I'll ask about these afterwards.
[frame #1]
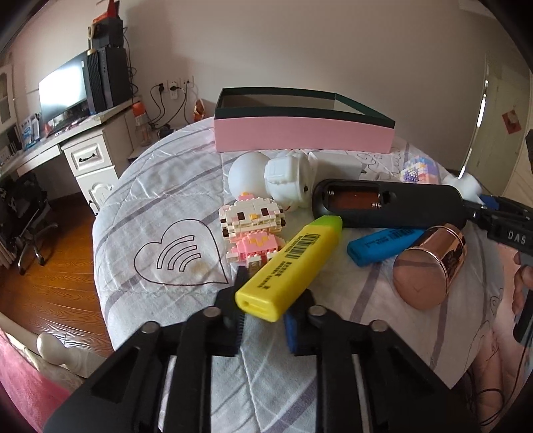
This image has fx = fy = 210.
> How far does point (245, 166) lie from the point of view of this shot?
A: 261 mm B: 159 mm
B: 159 mm
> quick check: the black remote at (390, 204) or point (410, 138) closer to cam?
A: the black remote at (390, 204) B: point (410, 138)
A: the black remote at (390, 204)
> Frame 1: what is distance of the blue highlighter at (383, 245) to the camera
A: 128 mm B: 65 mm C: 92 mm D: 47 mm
A: 128 mm
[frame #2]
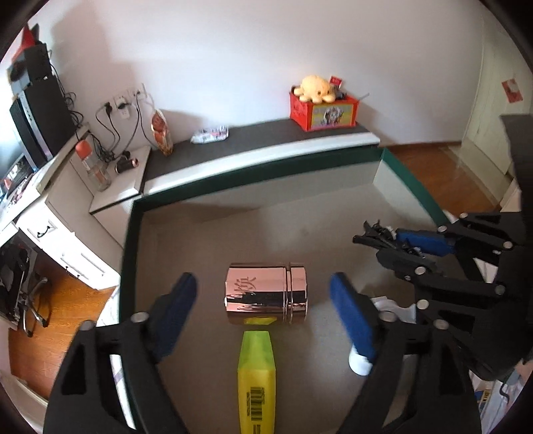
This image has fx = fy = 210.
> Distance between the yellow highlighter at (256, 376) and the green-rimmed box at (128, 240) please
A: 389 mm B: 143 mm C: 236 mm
B: 143 mm
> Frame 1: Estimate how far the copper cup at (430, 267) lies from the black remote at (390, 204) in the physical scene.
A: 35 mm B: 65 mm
B: 65 mm
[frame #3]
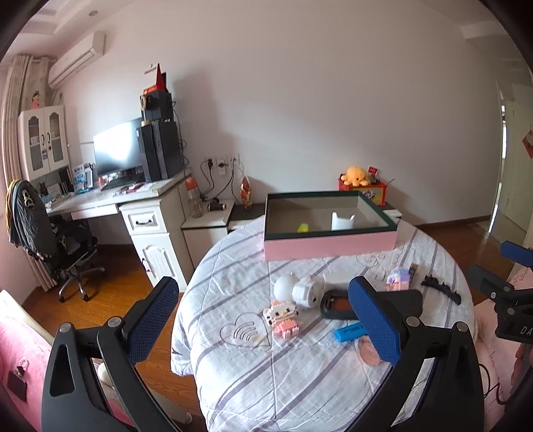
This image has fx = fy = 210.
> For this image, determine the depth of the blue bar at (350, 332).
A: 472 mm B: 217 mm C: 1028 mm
B: 217 mm
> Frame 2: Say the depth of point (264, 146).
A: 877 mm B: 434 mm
A: 877 mm
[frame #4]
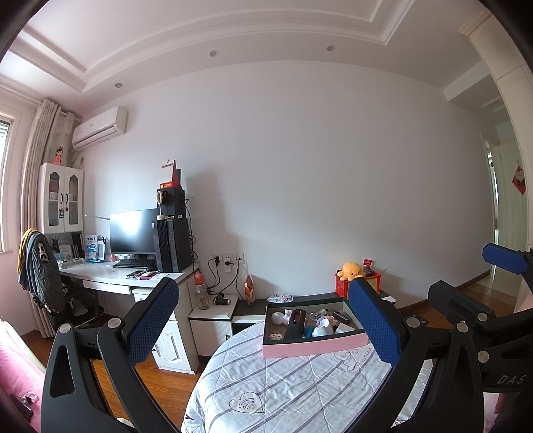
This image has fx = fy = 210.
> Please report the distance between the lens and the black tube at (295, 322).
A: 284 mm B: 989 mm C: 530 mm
C: 530 mm
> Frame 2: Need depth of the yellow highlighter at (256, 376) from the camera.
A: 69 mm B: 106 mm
B: 106 mm
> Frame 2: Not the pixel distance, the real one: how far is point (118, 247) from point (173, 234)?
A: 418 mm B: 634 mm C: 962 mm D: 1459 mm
C: 962 mm
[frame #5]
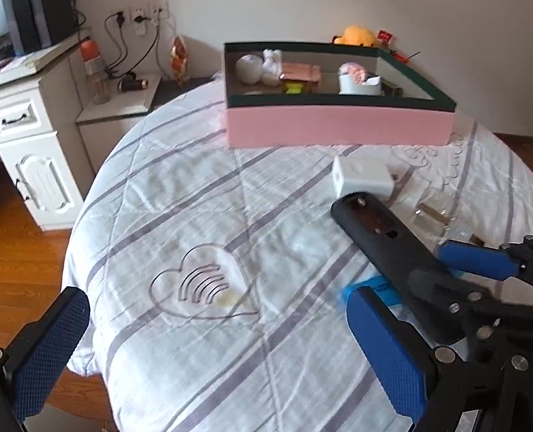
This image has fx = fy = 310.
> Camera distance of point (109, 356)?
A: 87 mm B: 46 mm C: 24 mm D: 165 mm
D: 165 mm
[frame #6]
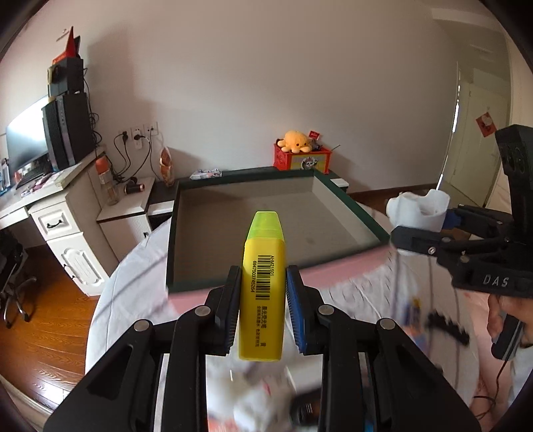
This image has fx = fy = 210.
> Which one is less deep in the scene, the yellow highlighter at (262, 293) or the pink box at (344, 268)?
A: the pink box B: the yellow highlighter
B: the yellow highlighter
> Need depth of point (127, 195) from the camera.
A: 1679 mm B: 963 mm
B: 963 mm
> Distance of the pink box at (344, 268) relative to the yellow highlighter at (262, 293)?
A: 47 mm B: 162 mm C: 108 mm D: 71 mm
B: 162 mm
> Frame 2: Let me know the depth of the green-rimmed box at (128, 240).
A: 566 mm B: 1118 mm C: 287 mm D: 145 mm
D: 145 mm
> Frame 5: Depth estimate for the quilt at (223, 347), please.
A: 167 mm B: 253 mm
A: 167 mm
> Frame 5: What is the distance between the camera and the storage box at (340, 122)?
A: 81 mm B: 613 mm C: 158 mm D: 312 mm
D: 312 mm
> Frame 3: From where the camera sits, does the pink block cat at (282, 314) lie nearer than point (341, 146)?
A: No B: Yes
B: Yes
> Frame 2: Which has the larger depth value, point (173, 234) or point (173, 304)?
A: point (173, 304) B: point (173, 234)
B: point (173, 234)
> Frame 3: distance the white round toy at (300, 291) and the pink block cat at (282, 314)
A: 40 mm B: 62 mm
A: 40 mm
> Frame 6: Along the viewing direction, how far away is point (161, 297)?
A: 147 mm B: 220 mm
B: 220 mm
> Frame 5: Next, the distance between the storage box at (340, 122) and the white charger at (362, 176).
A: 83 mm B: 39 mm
A: 83 mm
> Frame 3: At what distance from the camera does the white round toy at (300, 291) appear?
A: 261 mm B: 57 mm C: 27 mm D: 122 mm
A: 261 mm
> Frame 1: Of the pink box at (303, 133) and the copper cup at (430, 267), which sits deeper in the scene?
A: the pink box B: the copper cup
A: the pink box
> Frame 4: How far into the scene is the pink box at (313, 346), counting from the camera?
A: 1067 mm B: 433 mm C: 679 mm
B: 433 mm
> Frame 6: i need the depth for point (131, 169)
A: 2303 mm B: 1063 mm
B: 1063 mm
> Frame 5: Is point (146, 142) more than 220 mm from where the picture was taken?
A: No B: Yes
B: Yes
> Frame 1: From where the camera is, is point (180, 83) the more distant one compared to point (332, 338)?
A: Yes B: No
A: Yes
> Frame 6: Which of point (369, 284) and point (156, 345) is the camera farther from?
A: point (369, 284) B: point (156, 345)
A: point (369, 284)
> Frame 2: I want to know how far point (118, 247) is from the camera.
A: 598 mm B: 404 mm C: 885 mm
C: 885 mm
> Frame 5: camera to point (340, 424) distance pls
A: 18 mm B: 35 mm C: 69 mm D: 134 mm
D: 134 mm
